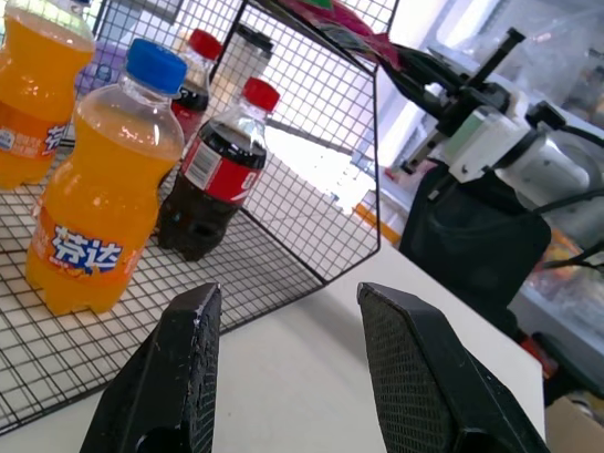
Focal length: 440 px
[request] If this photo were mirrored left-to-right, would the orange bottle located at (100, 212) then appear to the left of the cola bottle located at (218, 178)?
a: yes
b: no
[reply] b
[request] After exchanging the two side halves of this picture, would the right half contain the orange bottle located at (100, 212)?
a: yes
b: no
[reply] a
